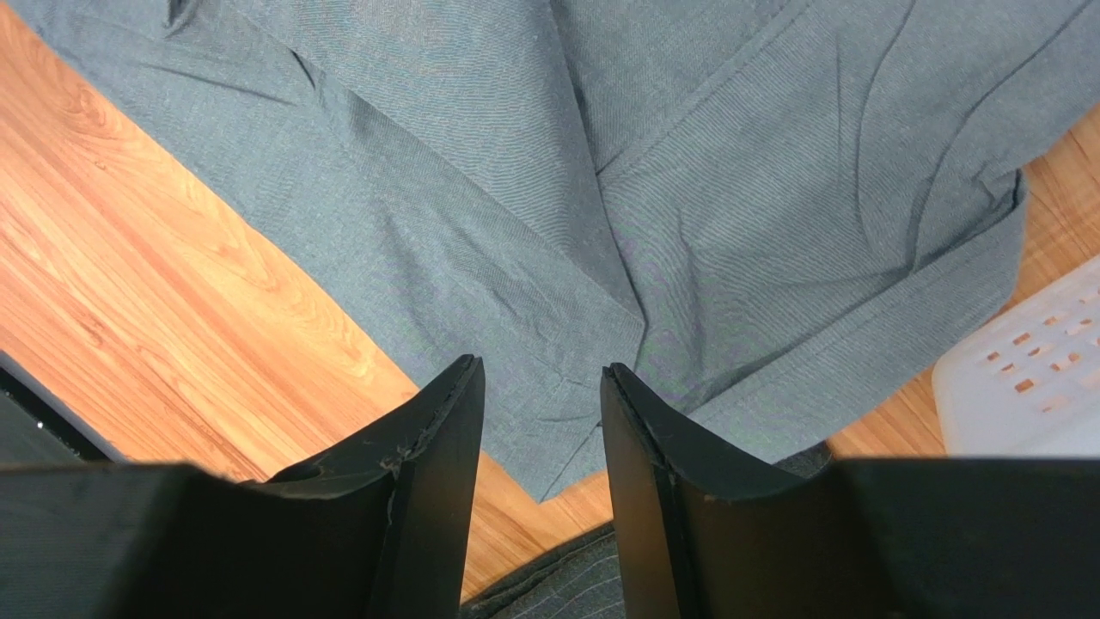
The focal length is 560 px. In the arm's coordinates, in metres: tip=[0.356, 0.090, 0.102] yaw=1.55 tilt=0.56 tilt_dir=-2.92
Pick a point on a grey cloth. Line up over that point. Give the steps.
Grey cloth: at (689, 190)
Going straight down, the gripper lands at: (575, 279)
Error right in the image ≈ 0.044 m
Error up in the image ≈ 0.037 m
Image right, in the arm's axes = (cos(yaw), sin(yaw)) = (cos(1.55), sin(1.55)) = (0.021, 1.000)
Image up, in the arm's axes = (-sin(yaw), cos(yaw)) = (-1.000, 0.021)
Move = error right × image right + error up × image up = 0.044 × (0.021, 1.000) + 0.037 × (-1.000, 0.021) = (-0.036, 0.045) m
New position = tip + move = (0.356, 0.090) + (-0.036, 0.045) = (0.320, 0.135) m
Length of the move = √((-0.036)² + 0.045²) = 0.058 m
Lined up before the move (within 0.02 m)? 0.058 ≥ 0.02, so no
